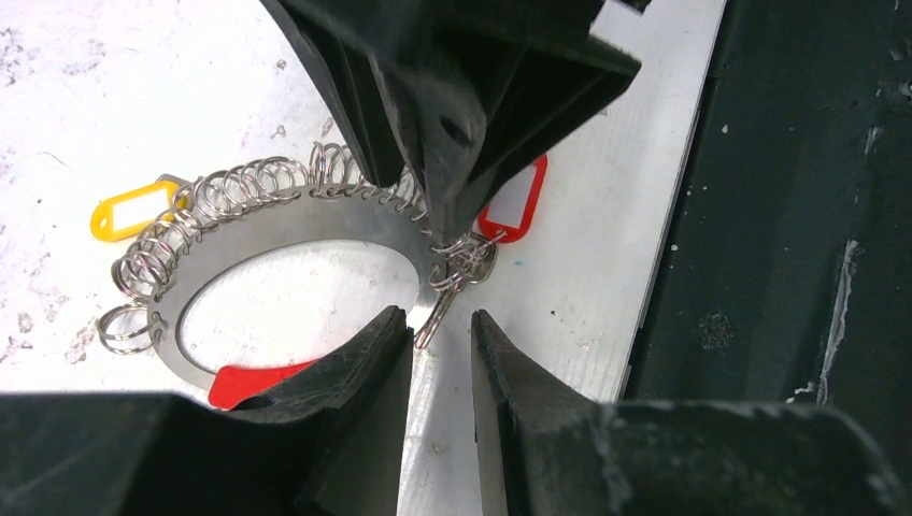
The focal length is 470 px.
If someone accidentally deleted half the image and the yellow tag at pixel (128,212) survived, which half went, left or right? Right
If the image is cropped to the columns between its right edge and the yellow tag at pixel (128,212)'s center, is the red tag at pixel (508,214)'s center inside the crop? Yes
